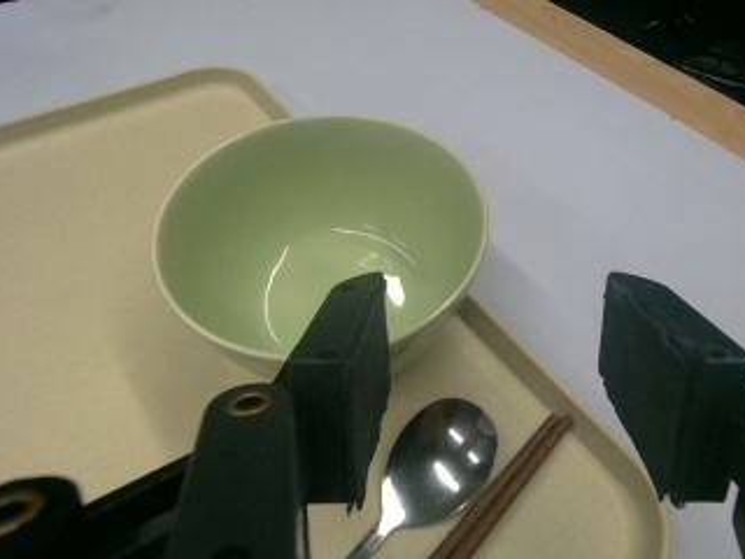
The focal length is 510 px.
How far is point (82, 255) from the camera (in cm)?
24.6
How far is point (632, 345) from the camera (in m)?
0.086
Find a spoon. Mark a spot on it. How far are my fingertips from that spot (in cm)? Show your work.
Where the fingertips would meet: at (490, 308), depth ≈ 11.2 cm
Spoon: at (438, 464), depth ≈ 18.2 cm
Forward = object depth − fingertip depth = 18.2 − 11.2 = 7.0 cm
Right of the fingertips ≈ -1.3 cm
Down from the fingertips ≈ 6.0 cm
Distance = √(forward² + right² + down²) = √(7.0² + (-1.3)² + 6.0²) = 9.3 cm
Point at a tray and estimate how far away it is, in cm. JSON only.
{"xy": [89, 378], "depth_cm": 20.9}
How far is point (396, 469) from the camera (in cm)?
18.5
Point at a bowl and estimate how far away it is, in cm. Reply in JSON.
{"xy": [329, 199], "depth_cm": 24.6}
